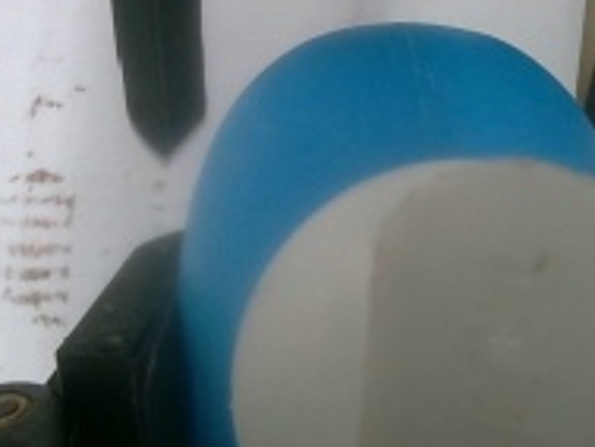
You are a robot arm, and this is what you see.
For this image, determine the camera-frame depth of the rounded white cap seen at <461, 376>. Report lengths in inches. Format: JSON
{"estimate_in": 2.3}

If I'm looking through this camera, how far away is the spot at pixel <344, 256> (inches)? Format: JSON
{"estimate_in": 2.4}

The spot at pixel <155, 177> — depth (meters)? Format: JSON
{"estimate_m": 0.318}

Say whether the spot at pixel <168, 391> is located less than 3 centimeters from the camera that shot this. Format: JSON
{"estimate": false}

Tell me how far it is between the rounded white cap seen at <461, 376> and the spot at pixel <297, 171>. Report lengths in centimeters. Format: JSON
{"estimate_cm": 2.9}

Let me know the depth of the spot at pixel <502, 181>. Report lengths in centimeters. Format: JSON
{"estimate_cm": 6.0}

